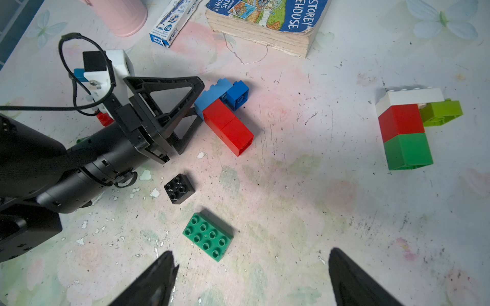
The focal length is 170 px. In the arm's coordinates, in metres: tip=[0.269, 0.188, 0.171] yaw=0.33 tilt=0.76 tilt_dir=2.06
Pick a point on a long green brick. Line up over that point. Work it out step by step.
Long green brick: at (203, 232)
Where the gripper would land: (264, 230)
Gap right in the picture ≈ -0.086 m
Gap up in the picture ≈ -0.003 m
Picture right, in the arm's axes = (cos(yaw), sin(yaw)) = (cos(0.33), sin(0.33)) = (0.946, 0.324)
Picture up, in the arm's axes = (-sin(yaw), cos(yaw)) = (-0.324, 0.946)
Move = gap right · picture right + gap up · picture up = -0.086 · (0.946, 0.324) + (-0.003) · (-0.324, 0.946) = (-0.080, -0.031) m
Target = tip + move = (0.269, 0.188) + (-0.080, -0.031) = (0.189, 0.157) m
Length of the move = √((-0.080)² + (-0.031)²) = 0.086 m
Already lined up (within 0.02 m)? 0.086 ≥ 0.02, so no
